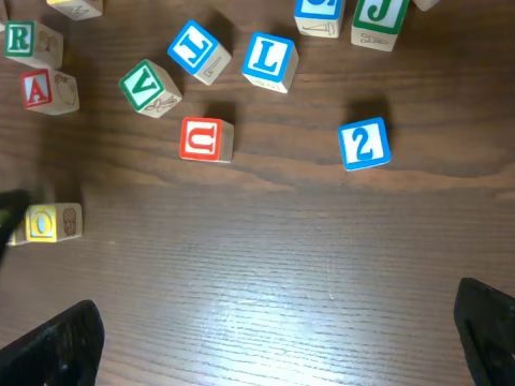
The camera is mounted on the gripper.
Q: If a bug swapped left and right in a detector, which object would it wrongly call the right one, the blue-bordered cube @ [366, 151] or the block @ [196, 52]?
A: the block
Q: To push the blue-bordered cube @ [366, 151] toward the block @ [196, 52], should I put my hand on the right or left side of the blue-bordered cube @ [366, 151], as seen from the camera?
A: right
